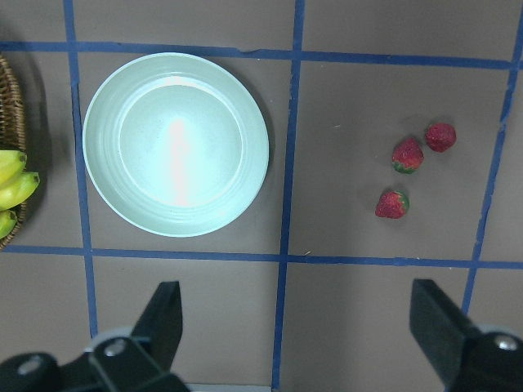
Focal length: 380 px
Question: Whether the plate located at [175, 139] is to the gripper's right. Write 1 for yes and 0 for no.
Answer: 0

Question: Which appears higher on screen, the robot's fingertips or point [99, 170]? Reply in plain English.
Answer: In the 2D image, point [99, 170] appears higher than the robot's fingertips.

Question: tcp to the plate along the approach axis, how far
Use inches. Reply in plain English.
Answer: 10.8 inches forward.

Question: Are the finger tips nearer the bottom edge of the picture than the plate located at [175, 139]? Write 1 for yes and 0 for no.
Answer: 1.

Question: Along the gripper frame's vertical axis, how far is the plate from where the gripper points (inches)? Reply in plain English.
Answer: 1.7 inches up in the wrist view.

